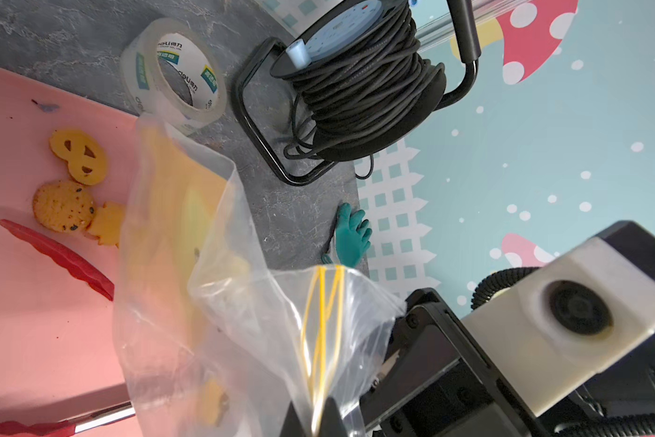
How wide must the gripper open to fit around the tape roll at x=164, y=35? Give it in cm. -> Roughly 10.5 centimeters
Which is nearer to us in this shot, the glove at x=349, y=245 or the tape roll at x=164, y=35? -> The tape roll
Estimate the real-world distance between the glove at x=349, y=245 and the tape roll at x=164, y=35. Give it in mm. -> Roughly 472 millimeters
